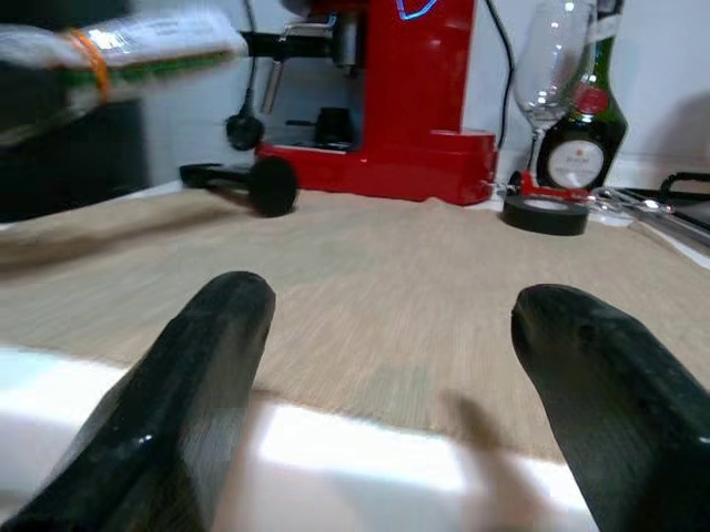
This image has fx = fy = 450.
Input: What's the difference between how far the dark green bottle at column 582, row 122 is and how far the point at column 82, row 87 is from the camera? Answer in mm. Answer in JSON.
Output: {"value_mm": 296}
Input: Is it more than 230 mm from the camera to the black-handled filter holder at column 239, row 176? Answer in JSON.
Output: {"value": true}
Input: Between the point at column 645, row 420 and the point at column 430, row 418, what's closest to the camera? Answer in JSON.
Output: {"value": "point at column 645, row 420"}
